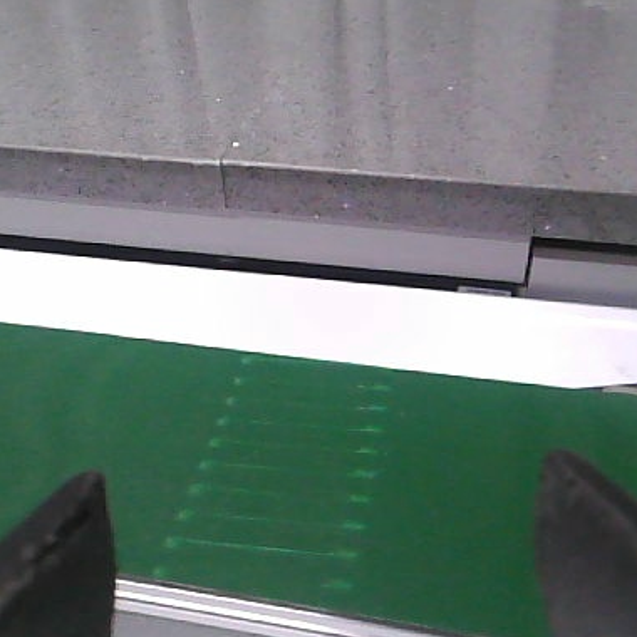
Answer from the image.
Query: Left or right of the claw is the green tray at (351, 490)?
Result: right
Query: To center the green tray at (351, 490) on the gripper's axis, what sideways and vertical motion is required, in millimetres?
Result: right by 11 mm; down by 138 mm
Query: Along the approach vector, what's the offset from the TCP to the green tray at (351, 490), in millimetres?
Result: around 217 mm
